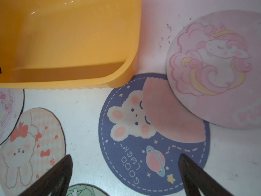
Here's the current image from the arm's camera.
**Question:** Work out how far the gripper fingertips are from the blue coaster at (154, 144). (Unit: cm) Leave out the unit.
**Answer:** 9.3

